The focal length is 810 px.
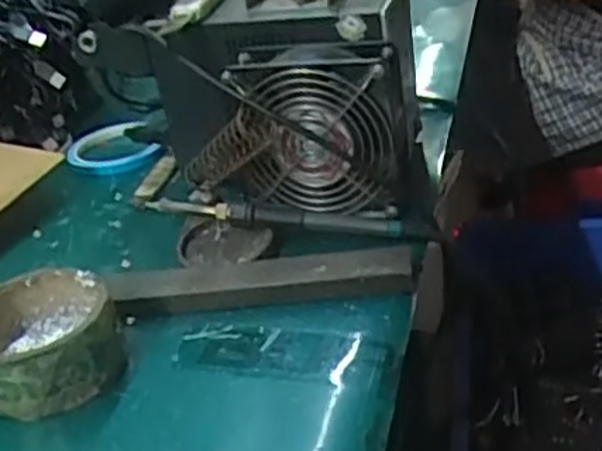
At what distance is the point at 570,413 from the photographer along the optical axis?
87.5 cm

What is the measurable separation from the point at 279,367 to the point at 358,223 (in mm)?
137

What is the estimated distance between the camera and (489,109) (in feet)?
3.415

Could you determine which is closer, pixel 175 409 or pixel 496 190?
pixel 175 409

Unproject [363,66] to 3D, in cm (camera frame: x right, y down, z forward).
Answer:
(4.1, -10.5, 53.5)

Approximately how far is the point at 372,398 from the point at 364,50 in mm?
238

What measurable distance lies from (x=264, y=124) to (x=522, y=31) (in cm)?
65.7

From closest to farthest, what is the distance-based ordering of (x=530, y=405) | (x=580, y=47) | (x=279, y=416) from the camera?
(x=279, y=416) < (x=530, y=405) < (x=580, y=47)

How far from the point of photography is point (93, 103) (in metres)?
0.740

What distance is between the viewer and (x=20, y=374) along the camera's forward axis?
437 mm

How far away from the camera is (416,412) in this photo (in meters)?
0.695

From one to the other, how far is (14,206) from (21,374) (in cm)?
20.1

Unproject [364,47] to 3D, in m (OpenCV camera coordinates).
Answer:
(0.043, -0.121, 0.550)

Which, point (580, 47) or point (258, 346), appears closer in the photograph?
point (258, 346)

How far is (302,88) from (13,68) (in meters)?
0.292

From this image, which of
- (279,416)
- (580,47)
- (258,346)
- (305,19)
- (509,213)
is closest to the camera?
(279,416)

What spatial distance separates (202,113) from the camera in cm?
58.4

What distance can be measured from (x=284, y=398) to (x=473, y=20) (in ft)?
2.291

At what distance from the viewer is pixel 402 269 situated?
1.679ft

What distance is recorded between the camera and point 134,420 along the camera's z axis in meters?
0.446

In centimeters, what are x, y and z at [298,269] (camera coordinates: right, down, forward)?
(-0.2, 2.9, 52.2)

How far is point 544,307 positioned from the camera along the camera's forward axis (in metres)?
1.028

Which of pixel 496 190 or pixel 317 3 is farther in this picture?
pixel 496 190
